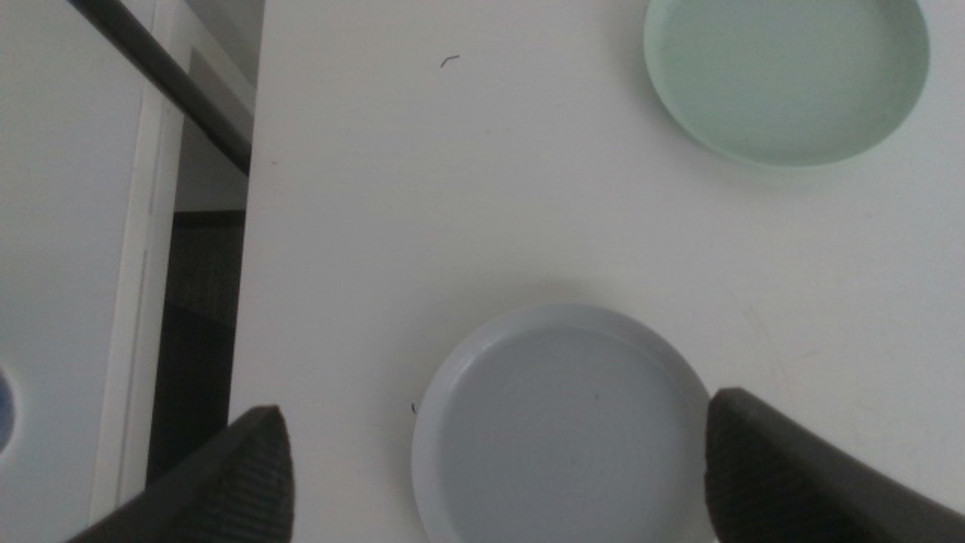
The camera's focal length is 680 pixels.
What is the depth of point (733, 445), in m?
0.11
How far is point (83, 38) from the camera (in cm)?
54.8
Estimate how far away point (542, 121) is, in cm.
49.1
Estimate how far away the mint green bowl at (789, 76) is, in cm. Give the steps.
Real size ≈ 17.9 cm
Opposite edges: (653, 82), (923, 82)
Apparent size = 923 - 653 = 270 px
Depth = focal length · real size / apparent size = 680 · 17.9 / 270 = 45.1 cm
